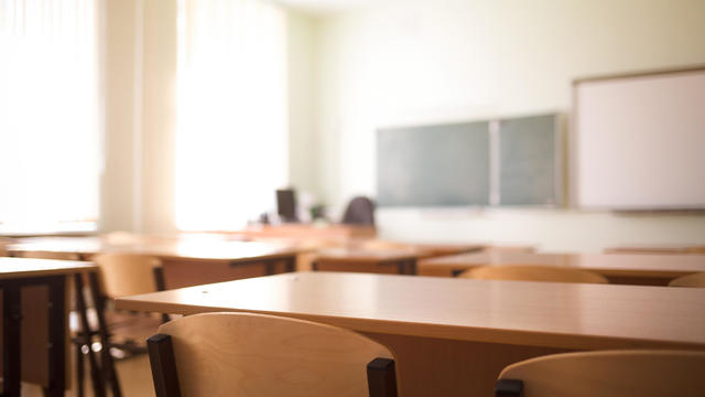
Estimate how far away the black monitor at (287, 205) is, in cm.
613.3
